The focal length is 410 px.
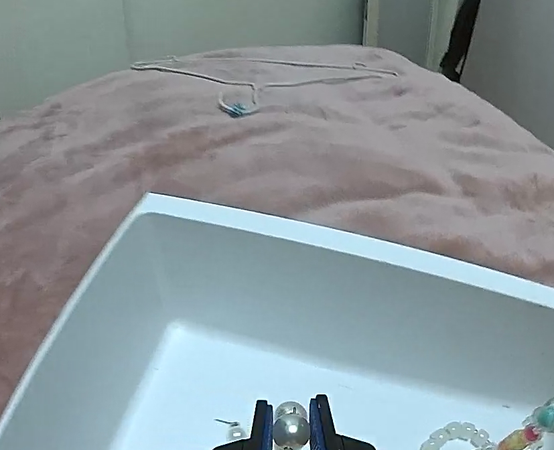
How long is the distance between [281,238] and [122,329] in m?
0.100

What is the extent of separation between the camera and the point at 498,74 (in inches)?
59.29

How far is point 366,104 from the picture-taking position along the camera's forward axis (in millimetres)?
506

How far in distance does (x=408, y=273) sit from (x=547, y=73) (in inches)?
63.69

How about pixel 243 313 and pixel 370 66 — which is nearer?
pixel 243 313

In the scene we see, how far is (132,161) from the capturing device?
0.387m

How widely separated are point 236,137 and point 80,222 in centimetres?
17.5

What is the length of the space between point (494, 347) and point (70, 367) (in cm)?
22.1

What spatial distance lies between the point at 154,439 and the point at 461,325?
188 mm

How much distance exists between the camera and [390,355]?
0.230 metres

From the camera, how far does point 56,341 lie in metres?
0.154

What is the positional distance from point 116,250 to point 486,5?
72.67 inches

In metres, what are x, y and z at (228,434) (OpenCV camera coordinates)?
(-0.029, 0.121, 0.216)

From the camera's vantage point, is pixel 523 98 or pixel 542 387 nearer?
pixel 542 387

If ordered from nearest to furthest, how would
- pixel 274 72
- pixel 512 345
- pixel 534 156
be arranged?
1. pixel 512 345
2. pixel 534 156
3. pixel 274 72

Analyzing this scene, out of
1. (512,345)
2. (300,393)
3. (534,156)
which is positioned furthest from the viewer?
(534,156)

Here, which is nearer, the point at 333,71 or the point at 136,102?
the point at 136,102

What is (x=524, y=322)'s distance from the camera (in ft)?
0.597

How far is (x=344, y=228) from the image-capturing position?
331mm

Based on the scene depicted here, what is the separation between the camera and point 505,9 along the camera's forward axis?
1.346m

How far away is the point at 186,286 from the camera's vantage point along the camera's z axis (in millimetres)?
245

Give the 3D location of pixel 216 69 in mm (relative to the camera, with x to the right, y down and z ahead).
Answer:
(-85, -226, 560)

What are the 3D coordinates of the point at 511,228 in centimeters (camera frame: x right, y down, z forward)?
(21.8, -0.6, 34.2)
